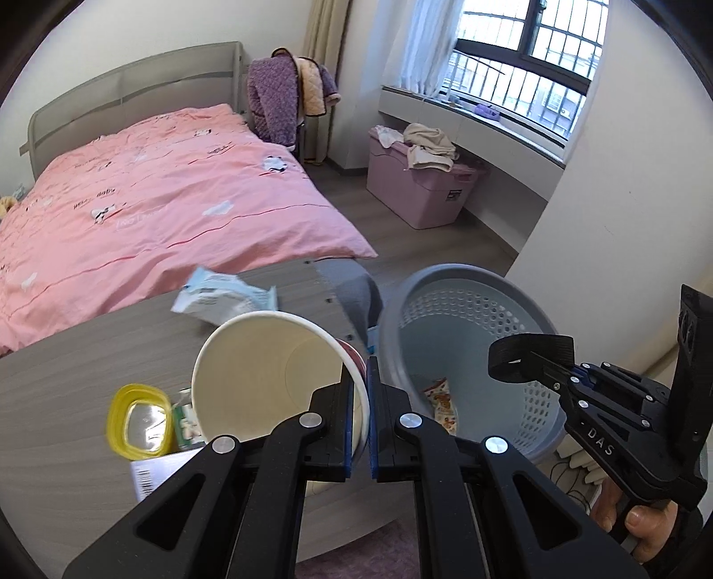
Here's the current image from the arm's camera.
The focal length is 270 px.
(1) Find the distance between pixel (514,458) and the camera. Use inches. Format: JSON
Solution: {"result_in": 2.2}
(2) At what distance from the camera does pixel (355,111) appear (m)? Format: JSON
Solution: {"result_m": 1.593}
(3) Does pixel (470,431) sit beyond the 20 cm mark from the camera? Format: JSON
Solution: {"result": true}
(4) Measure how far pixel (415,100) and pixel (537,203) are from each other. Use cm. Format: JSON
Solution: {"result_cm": 98.8}
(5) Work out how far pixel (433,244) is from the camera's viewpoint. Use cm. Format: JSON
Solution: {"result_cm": 154.3}
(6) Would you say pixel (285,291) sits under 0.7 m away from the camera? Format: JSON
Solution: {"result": true}
